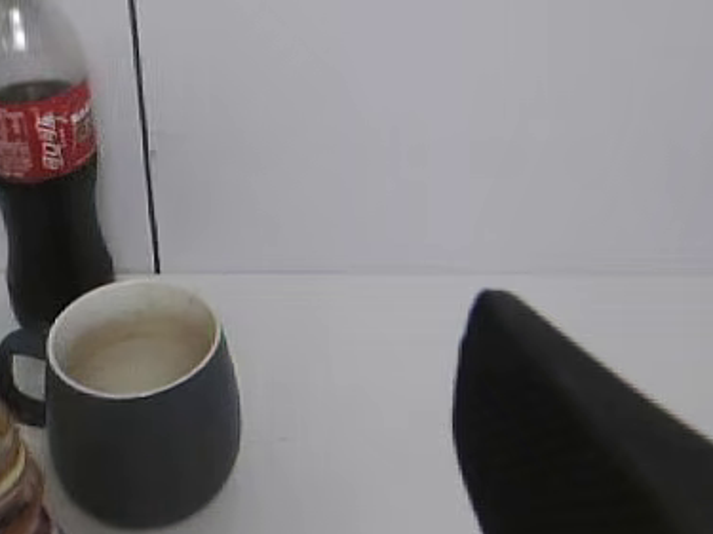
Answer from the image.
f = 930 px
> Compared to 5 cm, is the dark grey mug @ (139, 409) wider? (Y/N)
Y
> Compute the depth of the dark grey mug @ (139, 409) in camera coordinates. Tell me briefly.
Somewhere near 37.3 cm.
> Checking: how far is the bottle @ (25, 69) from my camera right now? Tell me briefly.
Roughly 43.7 cm.
